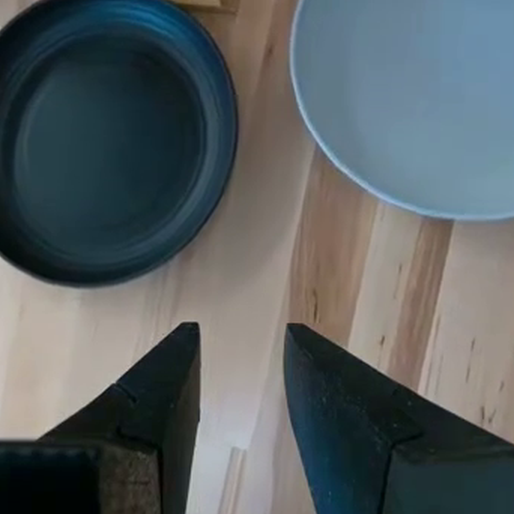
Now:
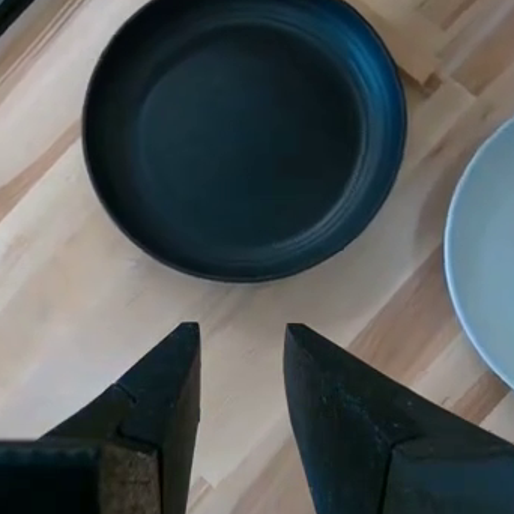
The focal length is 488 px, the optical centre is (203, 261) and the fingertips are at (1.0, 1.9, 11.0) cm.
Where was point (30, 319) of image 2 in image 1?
[25, 394]
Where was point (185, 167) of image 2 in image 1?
[71, 198]
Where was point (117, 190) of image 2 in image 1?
[27, 250]
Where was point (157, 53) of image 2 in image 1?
out of view
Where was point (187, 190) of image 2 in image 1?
[83, 216]
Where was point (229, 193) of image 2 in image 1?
[117, 198]
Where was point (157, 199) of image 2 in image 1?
[63, 238]
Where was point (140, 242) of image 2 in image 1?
[71, 282]
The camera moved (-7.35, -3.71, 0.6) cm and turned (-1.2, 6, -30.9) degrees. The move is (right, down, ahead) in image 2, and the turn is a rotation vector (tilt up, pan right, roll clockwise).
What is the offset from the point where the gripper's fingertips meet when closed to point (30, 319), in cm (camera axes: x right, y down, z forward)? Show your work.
In image 1: (25, 394)
Lens distortion: small
With the camera's turn undone = (25, 394) rotated by (1.2, -6, 30.9) degrees = (-76, 261)
Shift in x = -76 - 30 = -106 px
Pixels from centre = -76 - 203 = -279 px
Depth = (focal length · move right - pixels from centre · move ahead) / shift = (488 · (-7.35) - (-279) · 0.6) / (-106) = (-3586.8 - (-167.4)) / (-106) = -3419.4 / (-106) = 32.3 cm
Right of the camera = (x - centre x) · depth / focal length = (30 - 203) · 32.3 / 488 = -11.5 cm
Down from the camera = (y - centre y) · depth / focal length = (319 - 261) · 32.3 / 488 = 3.8 cm
Offset = (right, down, depth) - fingertips = (-11.5, 3.8, 32.3) - (1.0, 1.9, 11.0) = (-12.5, 1.9, 21.3) cm
If I closed now, would that point be between the fingertips? no
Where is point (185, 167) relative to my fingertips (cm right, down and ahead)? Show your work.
In image 1: (71, 198)
Lens distortion: small
With the camera's turn undone = (71, 198) rotated by (1.2, -6, 30.9) degrees = (73, 111)
Shift in x = 73 - 185 = -112 px
Pixels from centre = 73 - 203 = -130 px
Depth = (focal length · move right - pixels from centre · move ahead) / shift = (488 · (-7.35) - (-130) · 0.6) / (-112) = (-3586.8 - (-78)) / (-112) = -3508.8 / (-112) = 31.3 cm
Right of the camera = (x - centre x) · depth / focal length = (185 - 203) · 31.3 / 488 = -1.2 cm
Down from the camera = (y - centre y) · depth / focal length = (167 - 261) · 31.3 / 488 = -6.0 cm
Offset = (right, down, depth) - fingertips = (-1.2, -6.0, 31.3) - (1.0, 1.9, 11.0) = (-2.2, -7.9, 20.3) cm
If I closed now, would that point be between the fingertips? no
